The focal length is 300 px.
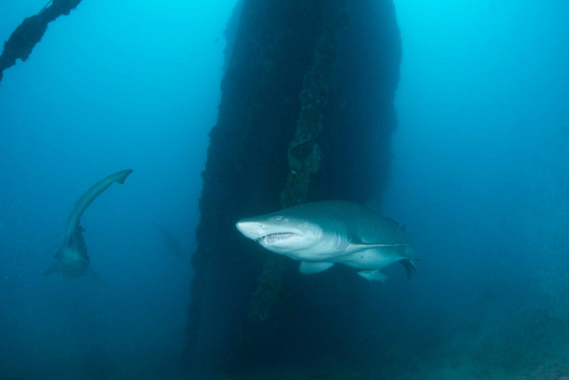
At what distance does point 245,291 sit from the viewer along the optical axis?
6233 mm

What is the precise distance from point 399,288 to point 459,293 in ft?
18.7

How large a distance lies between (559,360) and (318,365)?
407 centimetres

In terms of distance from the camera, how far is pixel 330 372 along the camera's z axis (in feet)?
18.3

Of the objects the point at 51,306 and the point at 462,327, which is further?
the point at 51,306

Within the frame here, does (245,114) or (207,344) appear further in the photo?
(207,344)

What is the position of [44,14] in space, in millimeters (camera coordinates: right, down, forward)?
(-4644, -3409, 5873)

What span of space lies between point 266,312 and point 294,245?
2.61 meters

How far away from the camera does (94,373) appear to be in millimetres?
7985

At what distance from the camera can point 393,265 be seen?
875 inches

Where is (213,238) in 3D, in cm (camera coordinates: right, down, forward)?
(-159, 108, 681)

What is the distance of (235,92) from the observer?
21.0 feet

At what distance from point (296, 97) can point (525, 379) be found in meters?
5.23

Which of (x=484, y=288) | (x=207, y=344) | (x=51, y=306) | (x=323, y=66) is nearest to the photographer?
(x=323, y=66)

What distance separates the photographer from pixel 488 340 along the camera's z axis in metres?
6.45

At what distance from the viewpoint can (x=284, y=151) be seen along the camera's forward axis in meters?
5.43

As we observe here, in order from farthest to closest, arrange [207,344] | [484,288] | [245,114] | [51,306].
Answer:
[51,306] > [484,288] > [207,344] > [245,114]

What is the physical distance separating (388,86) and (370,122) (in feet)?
6.60

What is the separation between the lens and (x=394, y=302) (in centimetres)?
1713

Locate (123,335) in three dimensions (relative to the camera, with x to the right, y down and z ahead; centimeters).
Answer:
(-1028, 930, 1981)

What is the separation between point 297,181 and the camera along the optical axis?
4.79 m

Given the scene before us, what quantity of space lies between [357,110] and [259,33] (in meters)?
2.61

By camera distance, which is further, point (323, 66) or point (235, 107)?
point (235, 107)
